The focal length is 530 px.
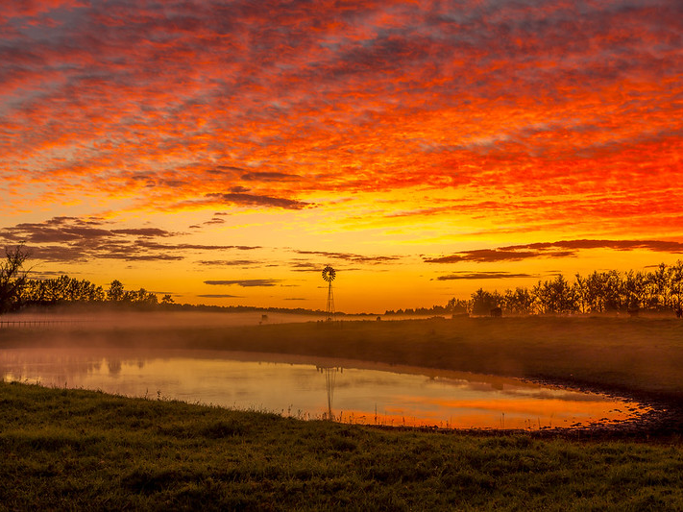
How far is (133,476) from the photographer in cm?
1602

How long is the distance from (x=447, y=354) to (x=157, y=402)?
151ft

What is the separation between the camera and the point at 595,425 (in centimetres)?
3041

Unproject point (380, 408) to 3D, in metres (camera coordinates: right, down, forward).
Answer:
(2.70, 10.46, 36.24)

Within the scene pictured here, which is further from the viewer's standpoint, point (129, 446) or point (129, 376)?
point (129, 376)

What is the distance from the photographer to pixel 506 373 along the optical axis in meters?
55.6

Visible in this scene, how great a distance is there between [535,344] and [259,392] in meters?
38.5

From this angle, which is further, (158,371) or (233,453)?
(158,371)

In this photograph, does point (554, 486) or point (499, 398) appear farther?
point (499, 398)

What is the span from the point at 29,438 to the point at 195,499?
9016mm

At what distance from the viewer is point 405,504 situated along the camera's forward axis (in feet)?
47.6

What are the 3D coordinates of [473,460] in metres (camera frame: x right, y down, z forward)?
(4.53, 7.05, 18.18)

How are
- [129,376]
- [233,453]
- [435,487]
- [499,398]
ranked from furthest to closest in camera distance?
[129,376] → [499,398] → [233,453] → [435,487]

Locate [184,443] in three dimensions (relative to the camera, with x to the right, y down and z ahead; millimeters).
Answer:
(-5939, 7136, 20371)

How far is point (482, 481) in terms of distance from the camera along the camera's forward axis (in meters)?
16.4

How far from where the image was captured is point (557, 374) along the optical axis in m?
52.9

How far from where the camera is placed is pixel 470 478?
16551 millimetres

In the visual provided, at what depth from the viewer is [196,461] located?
17.7 metres

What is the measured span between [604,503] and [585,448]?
6513 millimetres

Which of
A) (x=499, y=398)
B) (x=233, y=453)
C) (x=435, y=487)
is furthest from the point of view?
(x=499, y=398)

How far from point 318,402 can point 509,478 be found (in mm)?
23460

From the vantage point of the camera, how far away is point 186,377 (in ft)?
180

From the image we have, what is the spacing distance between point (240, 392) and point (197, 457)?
25.6 m
